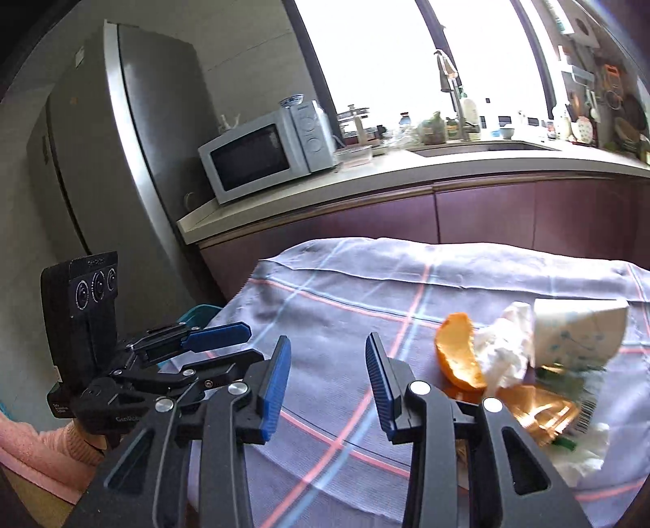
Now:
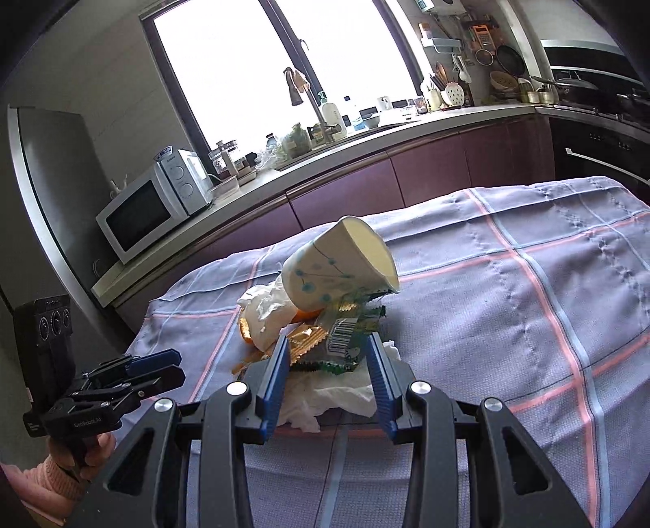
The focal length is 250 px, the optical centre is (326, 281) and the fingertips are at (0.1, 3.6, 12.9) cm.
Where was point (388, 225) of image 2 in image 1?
[572, 277]
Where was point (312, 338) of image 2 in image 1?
[567, 414]
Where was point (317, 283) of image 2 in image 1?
[563, 346]
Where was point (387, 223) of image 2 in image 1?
[568, 273]
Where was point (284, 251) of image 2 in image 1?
[465, 262]
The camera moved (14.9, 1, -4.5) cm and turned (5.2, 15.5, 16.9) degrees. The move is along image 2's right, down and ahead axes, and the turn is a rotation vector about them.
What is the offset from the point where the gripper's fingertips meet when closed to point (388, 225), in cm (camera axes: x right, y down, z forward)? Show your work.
Same point in image 1: (572, 277)
Lens distortion: too large to triangulate
Estimated depth ~ 31.8 cm
Right of the camera ~ 8.2 cm
Down from the camera ~ -7.5 cm
From the fingertips = (right, down, depth) - fingertips = (8.2, -7.5, 31.8) - (0.1, 3.6, 12.9) = (8.1, -11.1, 18.9) cm
Between the fingers? no
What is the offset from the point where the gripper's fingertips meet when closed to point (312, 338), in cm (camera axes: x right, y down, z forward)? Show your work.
Same point in image 1: (567, 414)
Lens distortion: too large to triangulate
Estimated depth ~ 15.8 cm
Right of the camera = (x - centre x) * depth / focal length = (312 - 326) * 15.8 / 250 = -0.9 cm
Down from the camera = (y - centre y) * depth / focal length = (338 - 281) * 15.8 / 250 = 3.6 cm
From the fingertips = (right, down, depth) - fingertips = (-0.9, 3.6, 15.8) - (0.1, 3.6, 12.9) = (-1.0, 0.0, 2.9) cm
Between the fingers? no
